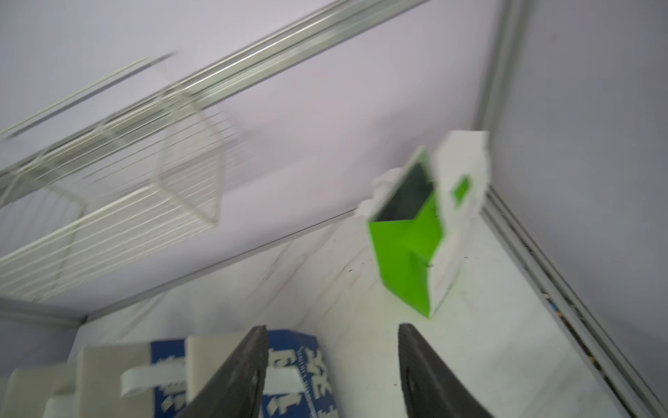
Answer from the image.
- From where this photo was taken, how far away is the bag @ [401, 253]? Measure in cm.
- Approximately 29.0 cm
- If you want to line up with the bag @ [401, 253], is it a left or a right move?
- Right
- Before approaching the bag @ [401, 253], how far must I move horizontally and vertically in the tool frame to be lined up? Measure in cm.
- 8.7 cm right, 9.2 cm down
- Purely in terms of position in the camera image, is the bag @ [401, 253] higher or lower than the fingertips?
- Higher
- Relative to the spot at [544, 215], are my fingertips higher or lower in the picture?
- Lower
